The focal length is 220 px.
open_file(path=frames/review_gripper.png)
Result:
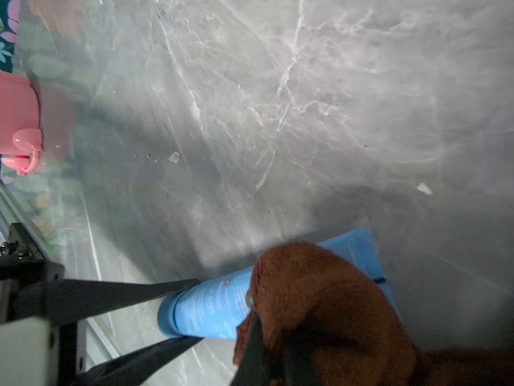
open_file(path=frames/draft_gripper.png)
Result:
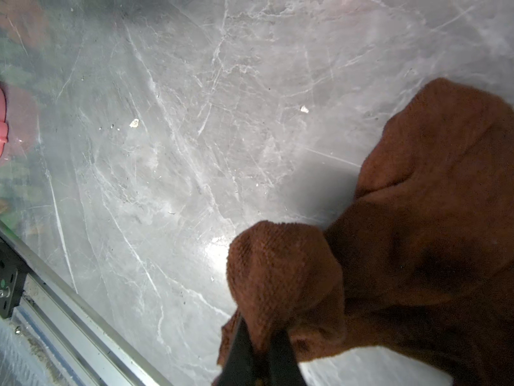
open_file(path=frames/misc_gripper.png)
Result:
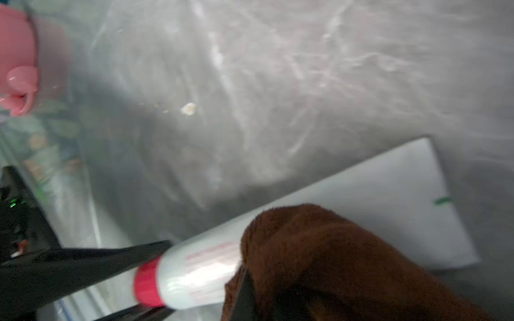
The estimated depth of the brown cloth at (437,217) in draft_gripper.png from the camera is 10.8 cm.
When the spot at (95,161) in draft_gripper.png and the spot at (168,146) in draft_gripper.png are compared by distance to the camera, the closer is the spot at (168,146) in draft_gripper.png.
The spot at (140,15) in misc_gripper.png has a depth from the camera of 18.3 cm.
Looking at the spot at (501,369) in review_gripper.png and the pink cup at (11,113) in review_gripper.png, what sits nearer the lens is the spot at (501,369) in review_gripper.png.
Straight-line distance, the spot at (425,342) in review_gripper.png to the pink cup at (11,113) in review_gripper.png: 52.0 cm.
